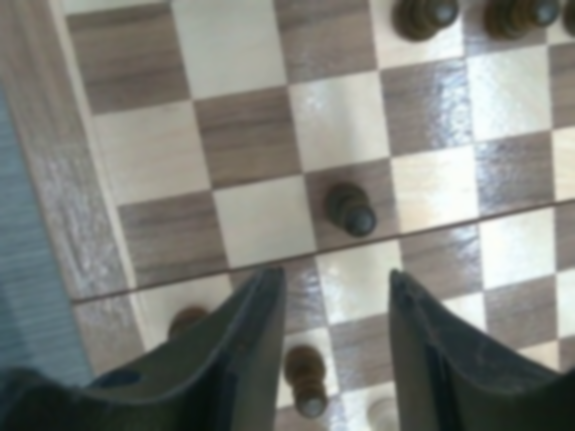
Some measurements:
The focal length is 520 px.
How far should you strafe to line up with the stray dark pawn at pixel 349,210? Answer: Right: 0.5 cm.
